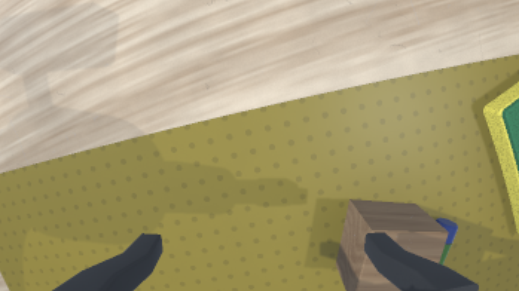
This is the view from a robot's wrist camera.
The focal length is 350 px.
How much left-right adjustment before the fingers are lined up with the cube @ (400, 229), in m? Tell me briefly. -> 0.072 metres to the right.
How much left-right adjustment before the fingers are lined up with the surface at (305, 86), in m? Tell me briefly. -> 0.026 metres to the right.
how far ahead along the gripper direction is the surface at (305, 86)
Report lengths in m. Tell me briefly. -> Looks like 0.062 metres.
